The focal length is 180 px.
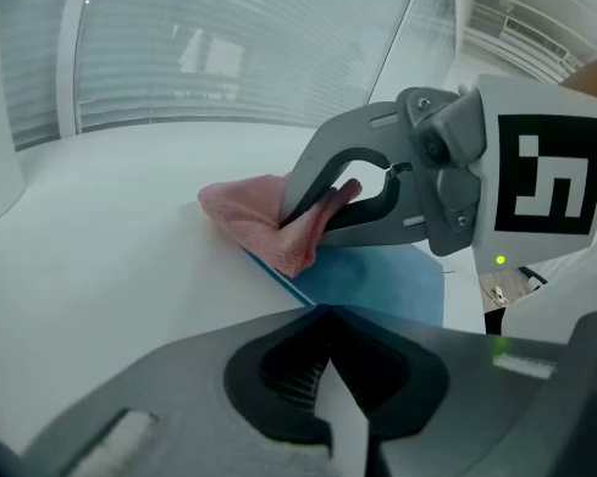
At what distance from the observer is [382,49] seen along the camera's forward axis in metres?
0.538

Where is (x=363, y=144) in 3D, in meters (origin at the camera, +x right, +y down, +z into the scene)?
(0.035, -0.052, 0.089)

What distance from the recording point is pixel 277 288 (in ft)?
0.447

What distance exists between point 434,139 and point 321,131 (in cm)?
6.3

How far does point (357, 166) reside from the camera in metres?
0.407

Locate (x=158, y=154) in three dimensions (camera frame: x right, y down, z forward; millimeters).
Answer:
(-201, -111, 216)

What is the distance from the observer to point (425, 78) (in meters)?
1.054

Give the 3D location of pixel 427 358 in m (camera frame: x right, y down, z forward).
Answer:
(0.044, 0.045, 0.052)

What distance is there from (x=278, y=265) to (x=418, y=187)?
9.5 cm

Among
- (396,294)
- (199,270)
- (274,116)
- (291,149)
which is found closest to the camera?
(199,270)

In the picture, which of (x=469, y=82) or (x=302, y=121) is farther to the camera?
(x=469, y=82)

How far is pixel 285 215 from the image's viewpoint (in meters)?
0.136

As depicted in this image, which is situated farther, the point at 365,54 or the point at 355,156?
the point at 365,54

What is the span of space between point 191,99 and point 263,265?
412 mm

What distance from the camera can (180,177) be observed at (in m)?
0.195

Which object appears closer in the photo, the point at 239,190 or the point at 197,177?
the point at 239,190

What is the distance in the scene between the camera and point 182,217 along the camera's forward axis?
15.7cm

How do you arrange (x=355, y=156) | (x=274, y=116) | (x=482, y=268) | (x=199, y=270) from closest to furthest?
(x=482, y=268) < (x=355, y=156) < (x=199, y=270) < (x=274, y=116)

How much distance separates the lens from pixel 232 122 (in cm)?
40.3

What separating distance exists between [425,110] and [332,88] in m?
0.709

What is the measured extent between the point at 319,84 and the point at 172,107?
473mm

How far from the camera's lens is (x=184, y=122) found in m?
0.326

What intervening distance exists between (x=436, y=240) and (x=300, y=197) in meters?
0.093
